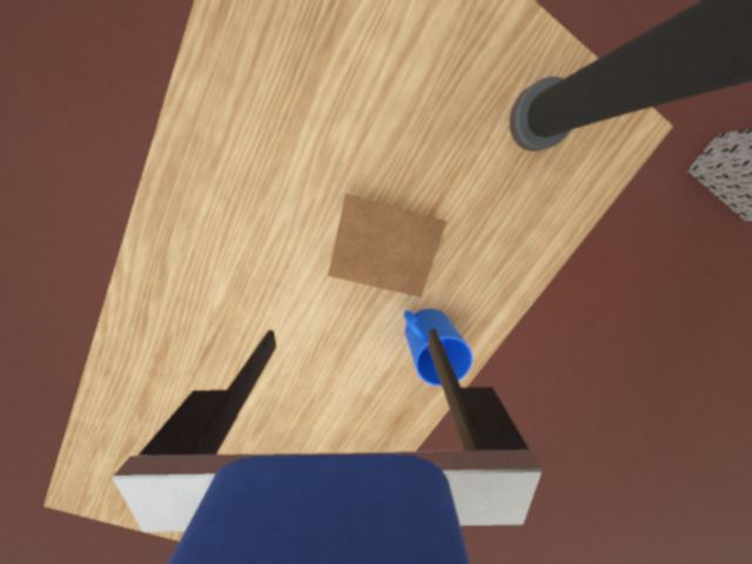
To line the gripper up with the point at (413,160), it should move 74 mm to the right and 109 mm up.
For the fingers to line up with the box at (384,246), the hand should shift 30 mm to the right.
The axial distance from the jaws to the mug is 264 mm.
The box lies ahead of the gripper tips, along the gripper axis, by 251 mm.
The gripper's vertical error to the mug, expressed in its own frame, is 193 mm down.
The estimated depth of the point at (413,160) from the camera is 390 mm.
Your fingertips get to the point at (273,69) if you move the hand 120 mm to the left, 219 mm up and 308 mm forward.
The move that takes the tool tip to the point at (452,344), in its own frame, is 154 mm to the right, 190 mm down and 263 mm forward.
